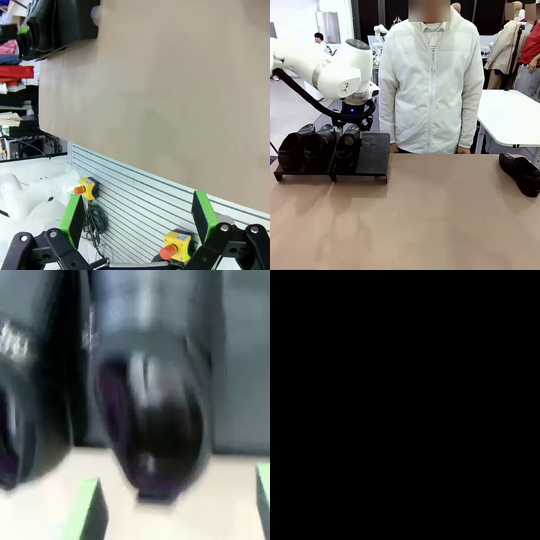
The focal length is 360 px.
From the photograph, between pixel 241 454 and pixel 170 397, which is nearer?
pixel 170 397

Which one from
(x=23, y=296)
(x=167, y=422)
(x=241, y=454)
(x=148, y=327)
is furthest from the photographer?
(x=241, y=454)

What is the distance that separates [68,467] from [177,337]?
0.276 meters

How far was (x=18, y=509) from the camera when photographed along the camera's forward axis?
464 mm

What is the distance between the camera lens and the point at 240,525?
0.362 meters

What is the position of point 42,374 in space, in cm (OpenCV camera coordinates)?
(-6.6, -2.1, 25.2)

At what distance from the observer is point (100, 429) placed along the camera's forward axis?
32.2 cm

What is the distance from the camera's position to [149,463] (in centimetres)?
22.3

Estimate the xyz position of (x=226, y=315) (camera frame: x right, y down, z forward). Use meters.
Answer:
(0.064, -0.064, 0.247)

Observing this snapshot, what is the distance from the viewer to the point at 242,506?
0.358 meters

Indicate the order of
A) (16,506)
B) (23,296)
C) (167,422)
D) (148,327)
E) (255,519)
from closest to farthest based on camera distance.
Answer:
1. (148,327)
2. (167,422)
3. (23,296)
4. (255,519)
5. (16,506)

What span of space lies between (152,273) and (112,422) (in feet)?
0.289

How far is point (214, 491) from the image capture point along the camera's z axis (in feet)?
1.199

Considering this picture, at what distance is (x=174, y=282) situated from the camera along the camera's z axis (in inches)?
7.50

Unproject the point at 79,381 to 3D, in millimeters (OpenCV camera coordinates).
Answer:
(-48, -20, 312)

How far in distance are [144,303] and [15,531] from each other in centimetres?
40.8

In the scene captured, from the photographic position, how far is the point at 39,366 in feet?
0.817

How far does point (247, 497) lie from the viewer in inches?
13.95

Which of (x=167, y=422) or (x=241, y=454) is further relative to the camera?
(x=241, y=454)

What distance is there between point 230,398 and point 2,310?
0.179 meters

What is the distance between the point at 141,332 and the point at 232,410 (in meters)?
0.120

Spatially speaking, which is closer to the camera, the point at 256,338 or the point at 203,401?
the point at 203,401

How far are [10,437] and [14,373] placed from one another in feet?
0.199
